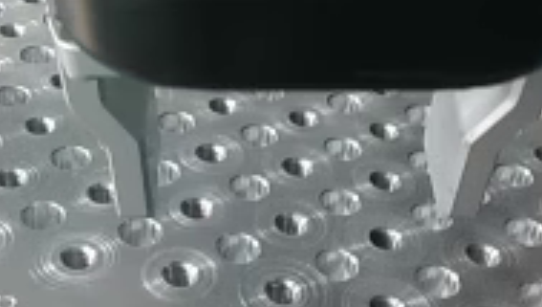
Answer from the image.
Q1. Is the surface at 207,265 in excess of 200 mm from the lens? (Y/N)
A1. N

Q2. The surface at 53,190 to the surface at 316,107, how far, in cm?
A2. 7.2

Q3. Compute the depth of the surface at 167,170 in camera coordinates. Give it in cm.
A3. 19.3

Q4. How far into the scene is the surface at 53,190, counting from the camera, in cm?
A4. 18.2

